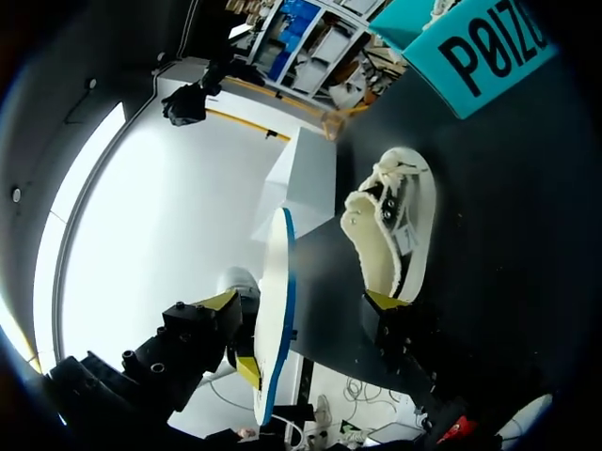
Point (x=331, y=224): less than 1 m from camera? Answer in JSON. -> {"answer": true}
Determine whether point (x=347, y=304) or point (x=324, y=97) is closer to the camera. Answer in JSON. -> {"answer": "point (x=347, y=304)"}
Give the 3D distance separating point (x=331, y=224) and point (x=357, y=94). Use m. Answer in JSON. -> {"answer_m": 2.16}
